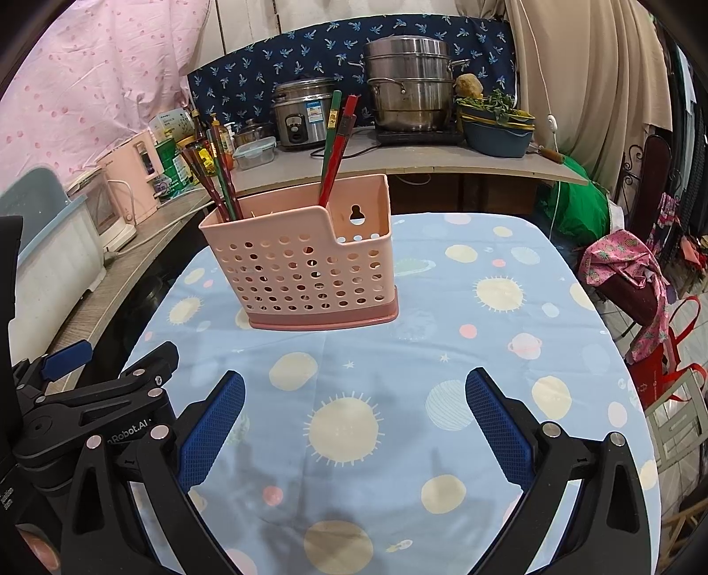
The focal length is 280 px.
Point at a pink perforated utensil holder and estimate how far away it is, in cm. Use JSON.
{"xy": [305, 270], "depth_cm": 25.7}
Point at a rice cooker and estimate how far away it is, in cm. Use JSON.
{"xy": [303, 113], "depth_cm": 74.0}
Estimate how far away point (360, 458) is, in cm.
20.0
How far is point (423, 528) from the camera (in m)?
0.15
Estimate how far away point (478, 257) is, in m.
0.36
